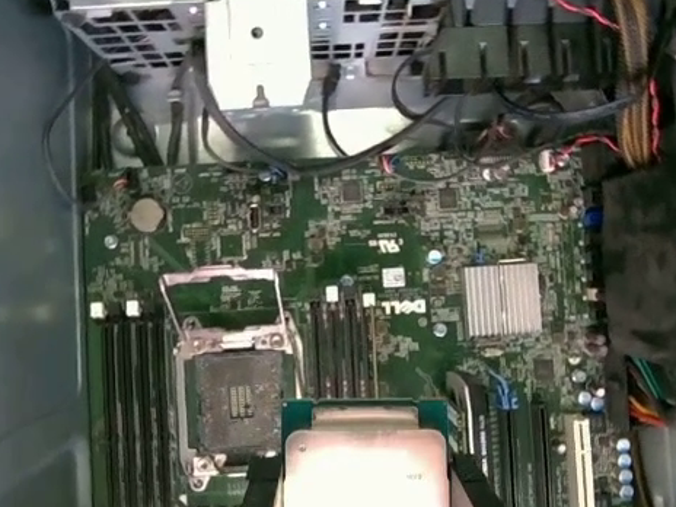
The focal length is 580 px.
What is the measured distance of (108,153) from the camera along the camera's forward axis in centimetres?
36.1

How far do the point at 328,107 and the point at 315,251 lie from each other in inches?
3.64

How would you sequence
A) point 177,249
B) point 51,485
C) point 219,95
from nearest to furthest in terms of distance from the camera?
point 219,95, point 51,485, point 177,249

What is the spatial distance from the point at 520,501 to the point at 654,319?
138 mm

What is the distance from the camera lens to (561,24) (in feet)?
0.916

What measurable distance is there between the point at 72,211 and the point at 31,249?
2.21 inches

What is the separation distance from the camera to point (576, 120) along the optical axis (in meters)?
0.271

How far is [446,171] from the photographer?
0.352 metres

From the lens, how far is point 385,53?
35.3 centimetres

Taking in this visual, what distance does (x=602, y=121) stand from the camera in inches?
12.92

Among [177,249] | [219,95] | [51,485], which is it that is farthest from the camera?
[177,249]

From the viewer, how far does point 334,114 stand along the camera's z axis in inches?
14.38

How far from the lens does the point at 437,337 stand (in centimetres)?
34.9

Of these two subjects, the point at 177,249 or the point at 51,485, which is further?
the point at 177,249

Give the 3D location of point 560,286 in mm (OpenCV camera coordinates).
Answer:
(135, 20, 351)

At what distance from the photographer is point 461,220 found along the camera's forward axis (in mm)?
351

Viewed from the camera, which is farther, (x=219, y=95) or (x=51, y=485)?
(x=51, y=485)

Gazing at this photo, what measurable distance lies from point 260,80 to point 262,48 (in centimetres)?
1.5

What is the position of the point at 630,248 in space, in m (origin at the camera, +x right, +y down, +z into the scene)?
(0.151, -0.003, 0.300)

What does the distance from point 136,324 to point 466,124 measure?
0.231 meters

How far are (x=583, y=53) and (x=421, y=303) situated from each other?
16.1 cm

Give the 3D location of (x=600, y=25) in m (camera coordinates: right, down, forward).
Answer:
(0.129, -0.112, 0.280)
